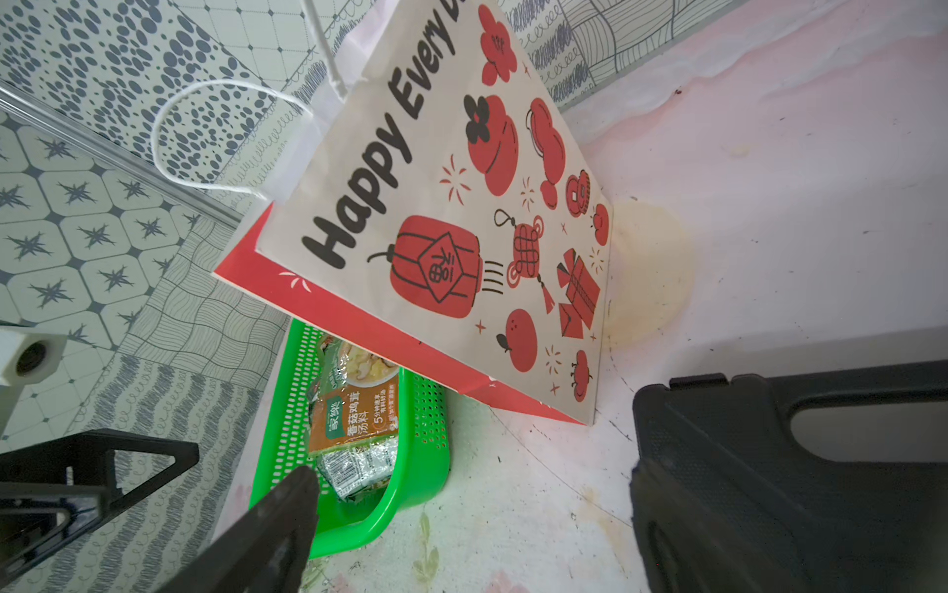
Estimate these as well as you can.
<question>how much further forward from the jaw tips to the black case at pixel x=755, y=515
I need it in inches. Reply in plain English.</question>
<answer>Around 1.3 inches to go.</answer>
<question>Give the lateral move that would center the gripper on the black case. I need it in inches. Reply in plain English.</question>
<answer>It comes to 5.2 inches to the right.</answer>
